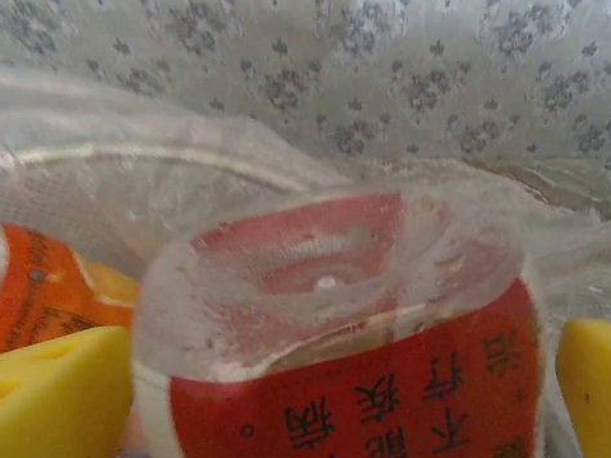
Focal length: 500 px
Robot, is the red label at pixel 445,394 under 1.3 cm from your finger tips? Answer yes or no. No.
